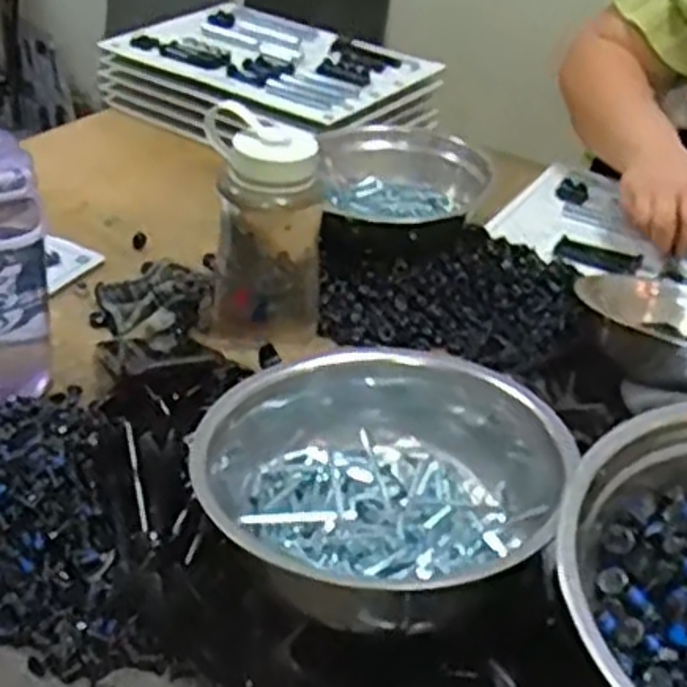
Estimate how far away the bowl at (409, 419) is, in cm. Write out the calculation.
Endpoints: (189, 463), (578, 463)
True size ≈ 23.5 cm
Apparent size = 578 - 189 = 389 px
Focal length ≈ 980 px
Distance from the camera = focal length · true size / apparent size = 980 · 23.5 / 389 = 59.2 cm
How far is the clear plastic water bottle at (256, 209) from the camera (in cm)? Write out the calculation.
Endpoints: (245, 106), (249, 347)
True size ≈ 20.0 cm
Apparent size = √((249 - 245)² + (347 - 106)²) = 241 px
Distance from the camera = focal length · true size / apparent size = 980 · 20.0 / 241 = 81.3 cm
